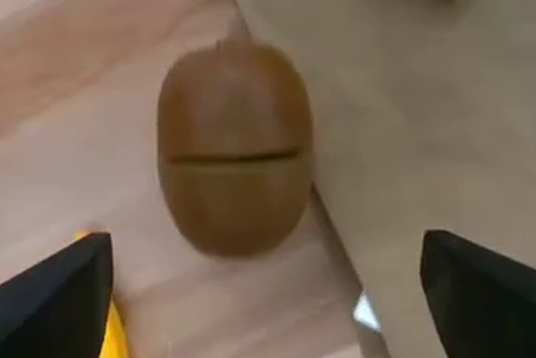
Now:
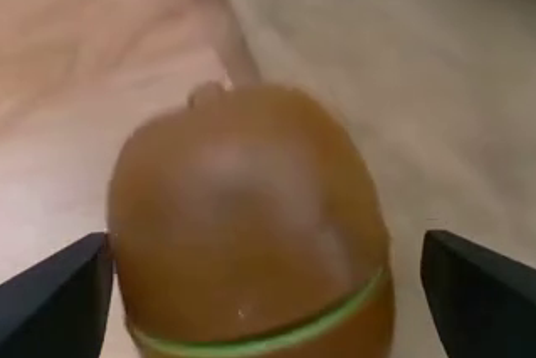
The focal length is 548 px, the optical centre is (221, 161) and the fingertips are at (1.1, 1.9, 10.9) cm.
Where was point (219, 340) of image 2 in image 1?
[211, 158]
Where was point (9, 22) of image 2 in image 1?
[97, 13]
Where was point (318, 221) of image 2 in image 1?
[271, 111]
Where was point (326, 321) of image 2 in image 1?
[271, 160]
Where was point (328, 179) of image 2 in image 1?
[279, 91]
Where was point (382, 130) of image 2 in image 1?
[327, 74]
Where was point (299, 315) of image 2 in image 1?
[258, 151]
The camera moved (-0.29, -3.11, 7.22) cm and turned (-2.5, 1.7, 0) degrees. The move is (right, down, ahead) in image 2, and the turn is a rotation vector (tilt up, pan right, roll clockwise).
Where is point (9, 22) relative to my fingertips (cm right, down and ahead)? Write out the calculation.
In image 1: (97, 13)
Lens distortion: small
With the camera's turn undone = (97, 13) rotated by (2.5, -1.7, 0) degrees = (78, -14)
Shift in x = 78 - 9 = 69 px
Pixels from centre = 78 - 221 = -143 px
Depth = (focal length * move right - pixels from centre * move ahead) / shift = (548 * (-0.29) - (-143) * 7.22) / 69 = (-158.92 - (-1032.46)) / 69 = 873.54 / 69 = 12.7 cm
Right of the camera = (x - centre x) * depth / focal length = (9 - 221) * 12.7 / 548 = -4.9 cm
Down from the camera = (y - centre y) * depth / focal length = (22 - 161) * 12.7 / 548 = -3.2 cm
From the fingertips = (right, down, depth) - fingertips = (-4.9, -3.2, 12.7) - (1.1, 1.9, 10.9) = (-6.0, -5.1, 1.8) cm
If I closed now, would that point be between the fingertips? no
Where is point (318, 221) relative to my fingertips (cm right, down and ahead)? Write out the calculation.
In image 1: (271, 111)
Lens distortion: small
With the camera's turn undone = (271, 111) rotated by (2.5, -1.7, 0) degrees = (255, 87)
Shift in y = 87 - 221 = -134 px
Pixels from centre = 87 - 161 = -74 px
Depth = (focal length * move down - pixels from centre * move ahead) / shift = (548 * (-3.11) - (-74) * 7.22) / (-134) = (-1704.28 - (-534.28)) / (-134) = -1170 / (-134) = 8.7 cm
Right of the camera = (x - centre x) * depth / focal length = (318 - 221) * 8.7 / 548 = 1.5 cm
Down from the camera = (y - centre y) * depth / focal length = (221 - 161) * 8.7 / 548 = 1.0 cm
From the fingertips = (right, down, depth) - fingertips = (1.5, 1.0, 8.7) - (1.1, 1.9, 10.9) = (0.4, -0.9, -2.2) cm
If I closed now, would that point be between the fingertips? maybe
